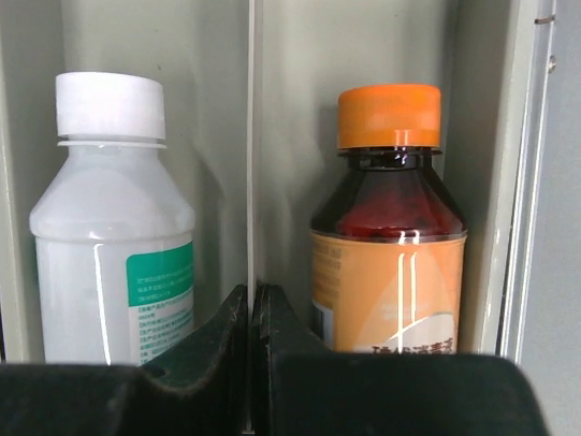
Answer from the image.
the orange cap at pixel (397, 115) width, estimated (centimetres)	1.5
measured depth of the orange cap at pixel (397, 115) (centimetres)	10.8
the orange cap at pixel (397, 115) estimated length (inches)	1.1
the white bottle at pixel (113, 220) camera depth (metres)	0.107
